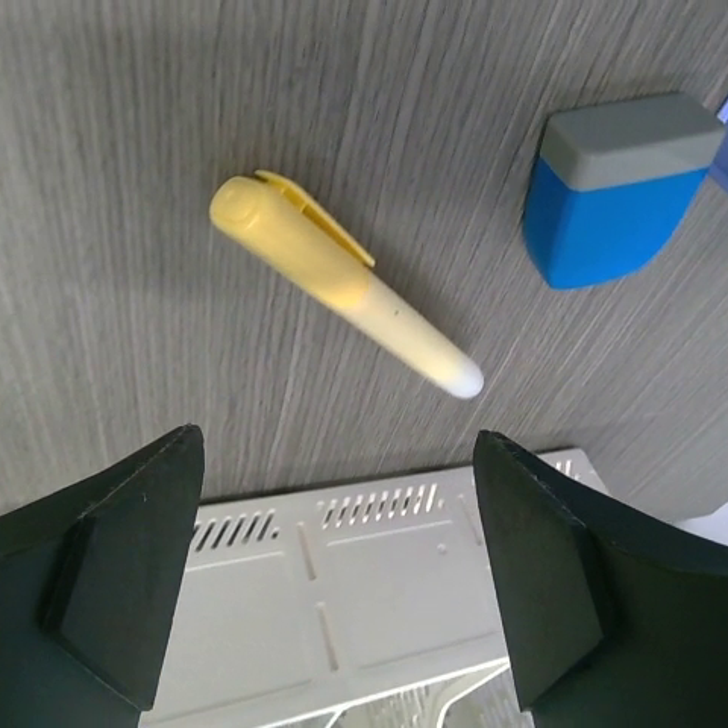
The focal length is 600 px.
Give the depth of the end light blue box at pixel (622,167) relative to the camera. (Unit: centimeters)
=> Around 15.0cm.
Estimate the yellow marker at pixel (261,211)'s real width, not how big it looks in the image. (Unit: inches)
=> Around 0.7in across.
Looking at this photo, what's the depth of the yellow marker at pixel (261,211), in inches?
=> Around 5.3in.
